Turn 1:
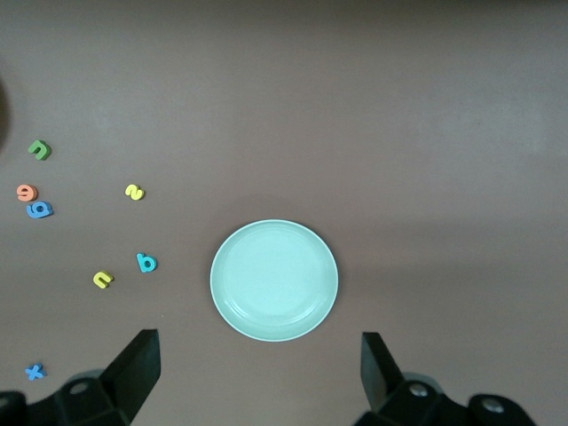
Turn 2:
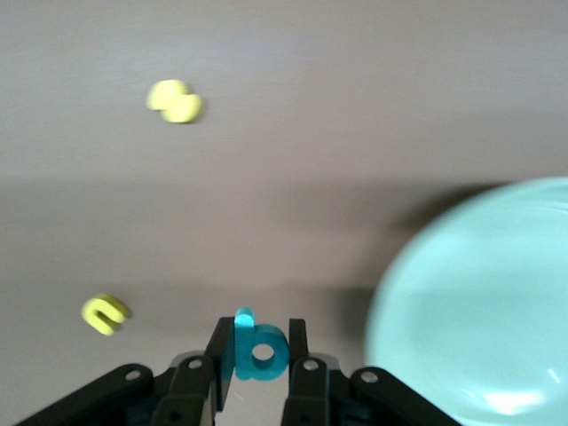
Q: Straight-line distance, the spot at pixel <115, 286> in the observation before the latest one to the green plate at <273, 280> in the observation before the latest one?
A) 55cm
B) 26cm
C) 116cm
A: B) 26cm
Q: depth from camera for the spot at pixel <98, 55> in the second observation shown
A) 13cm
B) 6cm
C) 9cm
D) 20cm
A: D) 20cm
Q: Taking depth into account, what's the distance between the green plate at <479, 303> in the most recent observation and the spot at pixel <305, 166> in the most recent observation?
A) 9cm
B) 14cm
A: B) 14cm
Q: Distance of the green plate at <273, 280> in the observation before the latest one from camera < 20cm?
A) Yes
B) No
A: B) No
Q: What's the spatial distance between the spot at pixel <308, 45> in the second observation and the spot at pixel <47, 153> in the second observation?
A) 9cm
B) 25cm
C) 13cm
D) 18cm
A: D) 18cm
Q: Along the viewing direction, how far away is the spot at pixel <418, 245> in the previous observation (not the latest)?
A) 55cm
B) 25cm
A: A) 55cm
